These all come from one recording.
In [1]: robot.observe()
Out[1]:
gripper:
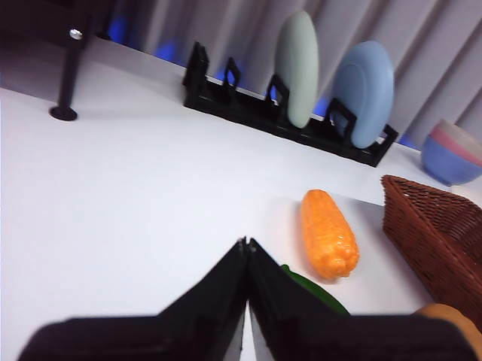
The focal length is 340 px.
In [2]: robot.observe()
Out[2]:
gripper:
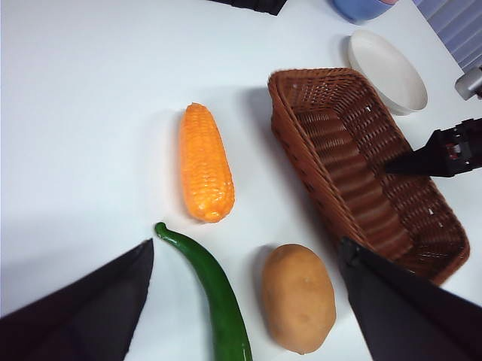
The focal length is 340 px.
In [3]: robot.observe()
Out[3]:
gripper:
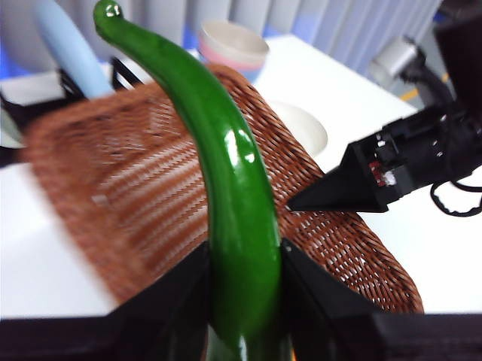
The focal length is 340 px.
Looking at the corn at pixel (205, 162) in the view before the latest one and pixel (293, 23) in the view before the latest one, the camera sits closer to the corn at pixel (205, 162) in the view before the latest one.
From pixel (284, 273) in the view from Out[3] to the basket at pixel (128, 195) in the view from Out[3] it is 8.8 inches.
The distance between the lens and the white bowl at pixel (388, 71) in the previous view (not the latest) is 28.0 inches.
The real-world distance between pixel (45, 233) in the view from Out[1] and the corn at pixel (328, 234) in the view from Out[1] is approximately 9.2 inches.
